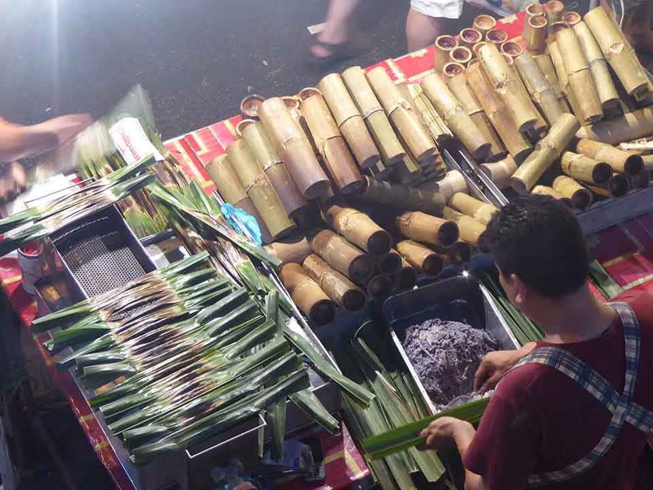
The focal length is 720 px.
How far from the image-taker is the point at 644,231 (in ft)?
13.4

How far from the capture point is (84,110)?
6.37 m

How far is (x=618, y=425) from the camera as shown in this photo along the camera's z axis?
7.22 ft

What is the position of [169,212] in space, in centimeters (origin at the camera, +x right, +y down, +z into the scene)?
(-77, -16, 355)

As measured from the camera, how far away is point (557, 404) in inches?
84.9

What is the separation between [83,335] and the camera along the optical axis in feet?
9.34

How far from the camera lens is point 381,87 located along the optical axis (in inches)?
161

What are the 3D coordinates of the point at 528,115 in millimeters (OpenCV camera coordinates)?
(1160, -745, 4136)

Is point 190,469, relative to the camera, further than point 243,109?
No

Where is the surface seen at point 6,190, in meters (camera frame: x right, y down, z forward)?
(-1.71, -0.29, 3.91)

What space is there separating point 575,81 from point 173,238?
252cm

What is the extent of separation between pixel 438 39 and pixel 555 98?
2.97ft

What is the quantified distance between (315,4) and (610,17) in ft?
11.9

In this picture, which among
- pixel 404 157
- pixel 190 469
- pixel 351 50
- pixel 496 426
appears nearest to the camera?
pixel 496 426

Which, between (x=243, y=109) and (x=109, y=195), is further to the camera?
(x=243, y=109)

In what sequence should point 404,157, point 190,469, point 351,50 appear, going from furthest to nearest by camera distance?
point 351,50
point 404,157
point 190,469

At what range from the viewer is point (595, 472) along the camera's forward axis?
234 cm

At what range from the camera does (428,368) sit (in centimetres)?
337

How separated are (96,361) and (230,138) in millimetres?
2220

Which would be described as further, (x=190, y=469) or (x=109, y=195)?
(x=109, y=195)

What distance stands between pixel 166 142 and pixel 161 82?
2.22 meters

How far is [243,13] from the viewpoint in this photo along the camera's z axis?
7.29 meters

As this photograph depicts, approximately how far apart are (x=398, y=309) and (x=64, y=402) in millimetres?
1898
